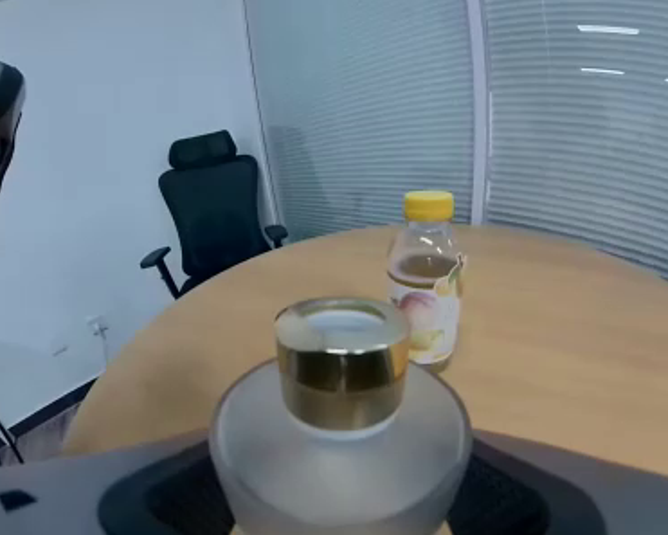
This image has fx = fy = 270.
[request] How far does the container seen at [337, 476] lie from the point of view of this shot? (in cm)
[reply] 5.0
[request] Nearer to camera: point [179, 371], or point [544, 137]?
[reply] point [179, 371]
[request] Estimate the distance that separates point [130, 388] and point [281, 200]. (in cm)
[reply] 130.8
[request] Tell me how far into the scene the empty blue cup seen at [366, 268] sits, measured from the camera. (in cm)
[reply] no empty blue cup in view
